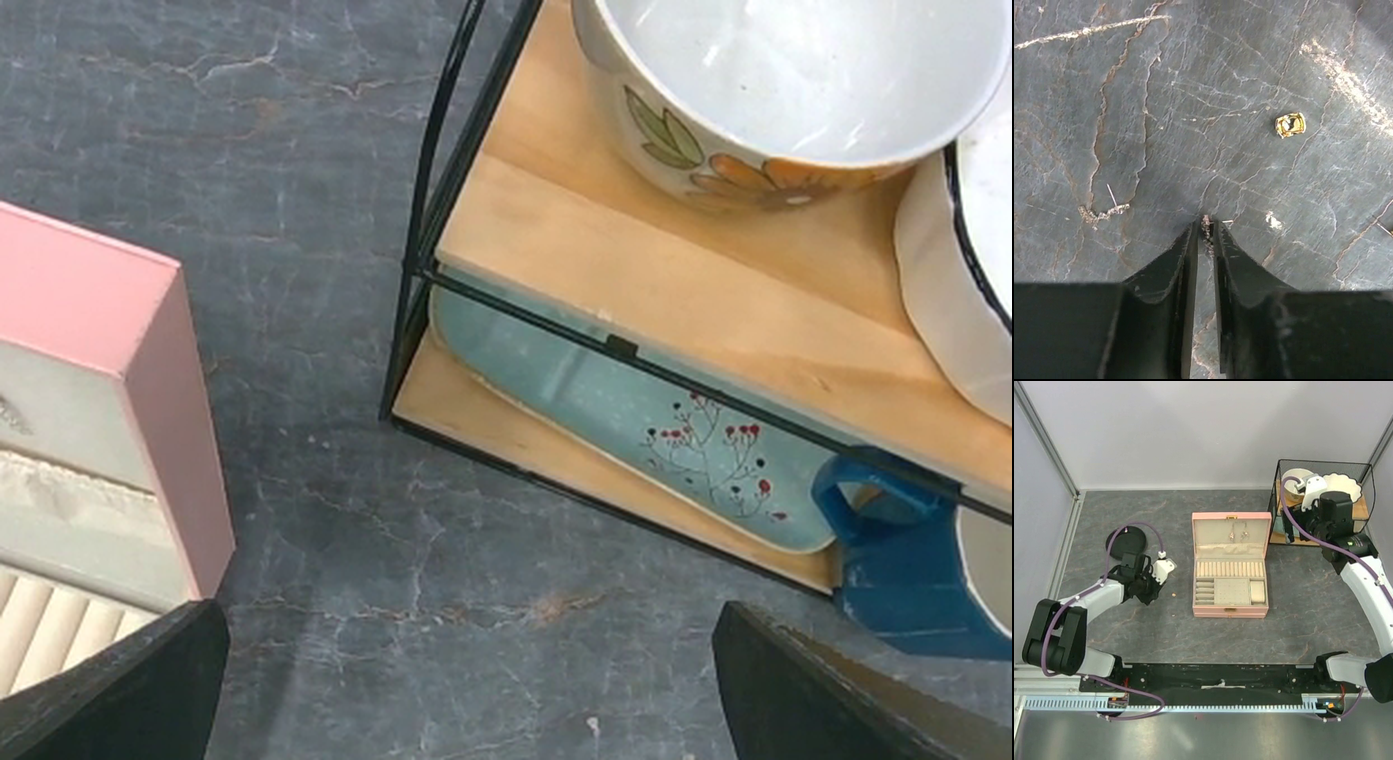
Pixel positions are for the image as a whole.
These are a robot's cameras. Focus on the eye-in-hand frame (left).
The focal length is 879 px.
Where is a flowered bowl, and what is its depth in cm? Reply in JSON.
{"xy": [786, 50], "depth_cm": 26.6}
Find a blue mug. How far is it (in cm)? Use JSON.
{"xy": [910, 555], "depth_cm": 33.5}
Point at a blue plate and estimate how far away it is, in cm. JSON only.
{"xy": [663, 419], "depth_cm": 40.8}
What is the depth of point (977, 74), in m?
0.222
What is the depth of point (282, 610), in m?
0.392
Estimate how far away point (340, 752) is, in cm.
38.4
